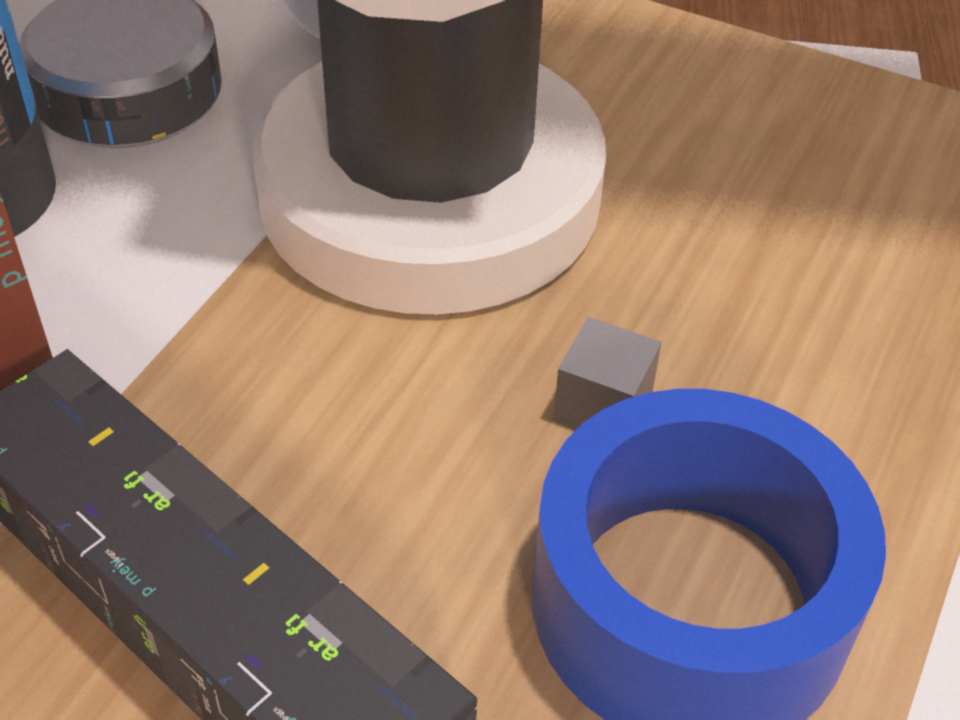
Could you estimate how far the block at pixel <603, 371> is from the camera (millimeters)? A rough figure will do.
468
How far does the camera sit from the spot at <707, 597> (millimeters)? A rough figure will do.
440
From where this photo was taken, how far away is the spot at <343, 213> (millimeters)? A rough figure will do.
511
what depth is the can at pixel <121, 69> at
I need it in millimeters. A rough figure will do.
569
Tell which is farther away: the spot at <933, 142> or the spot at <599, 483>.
spot at <933, 142>
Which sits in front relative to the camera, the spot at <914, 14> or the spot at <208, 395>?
spot at <208, 395>
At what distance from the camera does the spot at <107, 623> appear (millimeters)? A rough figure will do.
424
